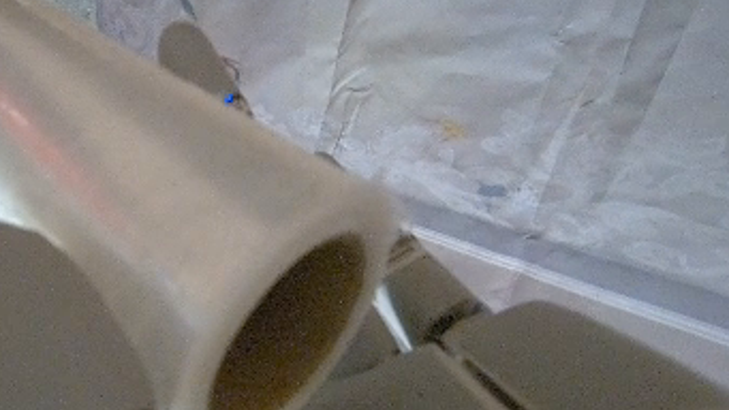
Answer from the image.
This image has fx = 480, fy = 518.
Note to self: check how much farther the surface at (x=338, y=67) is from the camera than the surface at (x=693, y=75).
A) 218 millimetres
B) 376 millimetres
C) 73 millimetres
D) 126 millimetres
D
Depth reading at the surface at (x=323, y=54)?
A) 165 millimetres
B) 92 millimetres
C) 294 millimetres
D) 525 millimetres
D
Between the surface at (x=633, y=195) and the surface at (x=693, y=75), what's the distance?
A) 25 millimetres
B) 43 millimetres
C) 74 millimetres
C
